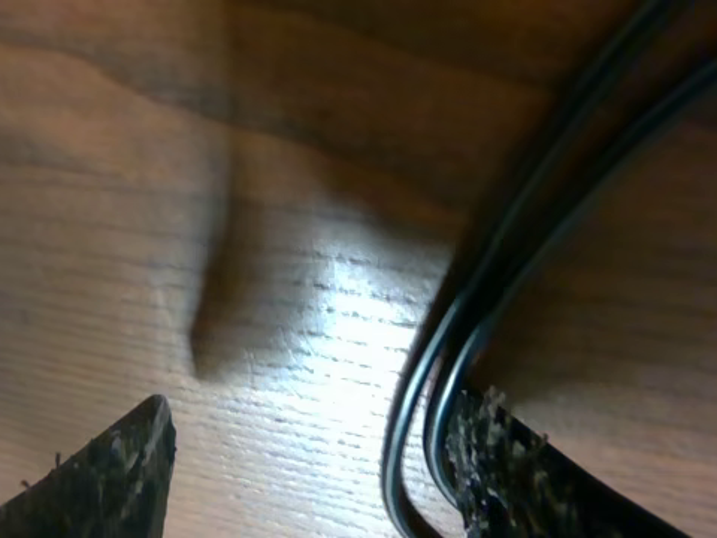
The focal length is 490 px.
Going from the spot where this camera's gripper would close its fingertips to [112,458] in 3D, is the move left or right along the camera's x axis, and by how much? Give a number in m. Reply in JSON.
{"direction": "left", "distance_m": 0.027}

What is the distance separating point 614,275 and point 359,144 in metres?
0.05

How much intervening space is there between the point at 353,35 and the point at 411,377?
62mm

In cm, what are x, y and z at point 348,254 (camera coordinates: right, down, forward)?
(-0.2, -0.2, 8.5)

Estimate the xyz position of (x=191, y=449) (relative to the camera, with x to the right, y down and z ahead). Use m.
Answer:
(-0.041, 0.044, 0.116)

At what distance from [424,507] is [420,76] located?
3.65 inches

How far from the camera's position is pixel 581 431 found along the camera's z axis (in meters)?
0.10

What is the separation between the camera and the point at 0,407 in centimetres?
12.0

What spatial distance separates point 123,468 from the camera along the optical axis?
0.07 metres

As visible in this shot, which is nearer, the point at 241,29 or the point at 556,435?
the point at 241,29

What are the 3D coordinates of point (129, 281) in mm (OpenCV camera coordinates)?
(-47, 3, 95)

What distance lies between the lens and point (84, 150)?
82mm

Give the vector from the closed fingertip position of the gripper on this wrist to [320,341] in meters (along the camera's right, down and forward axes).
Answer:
(0.003, -0.020, 0.000)

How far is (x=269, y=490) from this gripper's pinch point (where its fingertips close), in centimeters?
3.4

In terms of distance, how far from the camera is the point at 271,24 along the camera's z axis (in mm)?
69

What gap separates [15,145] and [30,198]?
10 mm

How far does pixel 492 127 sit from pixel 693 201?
0.100ft

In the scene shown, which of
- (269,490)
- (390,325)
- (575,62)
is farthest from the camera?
(269,490)

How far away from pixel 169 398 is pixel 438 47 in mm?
91

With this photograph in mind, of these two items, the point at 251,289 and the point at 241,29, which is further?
the point at 251,289

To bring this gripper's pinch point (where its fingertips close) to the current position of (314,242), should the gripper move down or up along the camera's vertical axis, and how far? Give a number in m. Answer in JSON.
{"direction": "up", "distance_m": 0.039}

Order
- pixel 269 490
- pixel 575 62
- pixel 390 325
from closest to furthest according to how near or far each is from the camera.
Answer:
pixel 575 62
pixel 390 325
pixel 269 490

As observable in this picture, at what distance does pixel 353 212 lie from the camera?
8.1 centimetres

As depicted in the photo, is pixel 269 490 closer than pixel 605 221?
No

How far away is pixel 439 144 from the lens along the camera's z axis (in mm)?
75

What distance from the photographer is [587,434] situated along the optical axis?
0.10m

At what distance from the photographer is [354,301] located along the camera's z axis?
90 millimetres
